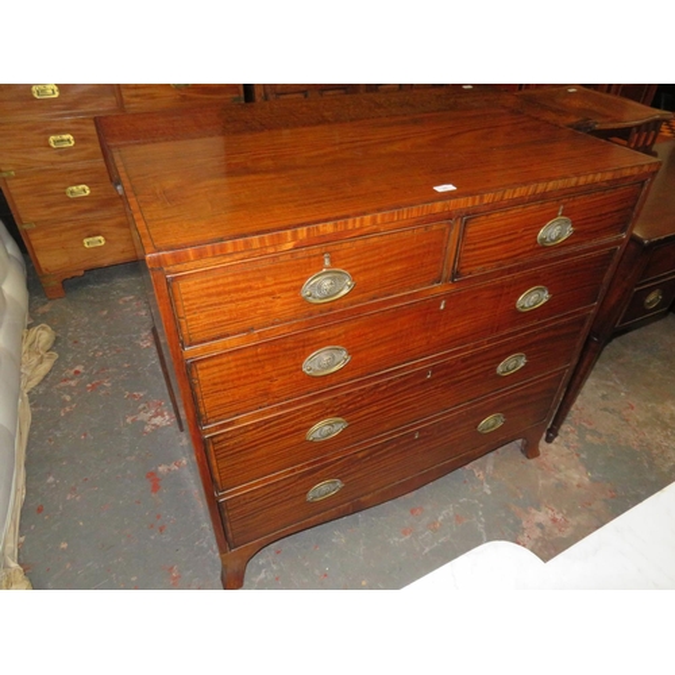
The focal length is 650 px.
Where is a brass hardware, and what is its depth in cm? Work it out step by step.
Pixel: (327, 286)
Edges: (300, 293), (351, 278)
Apparent span = √((351 − 300)² + (293 − 278)²) = 53 px
Real span ≈ 8.8 cm
Distance from the camera = focal length × real span ÷ apparent span = 650 × 8.8 ÷ 53 = 107.9 cm
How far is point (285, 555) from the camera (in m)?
1.595
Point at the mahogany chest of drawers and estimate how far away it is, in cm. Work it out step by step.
Pixel: (367, 290)
Edges: (173, 363), (655, 169)
Apparent span = √((655 − 173)² + (363 − 169)²) = 520 px
Real span ≈ 95.6 cm
Distance from the camera = focal length × real span ÷ apparent span = 650 × 95.6 ÷ 520 = 119.5 cm
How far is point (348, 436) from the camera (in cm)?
133.8
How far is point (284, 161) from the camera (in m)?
1.145
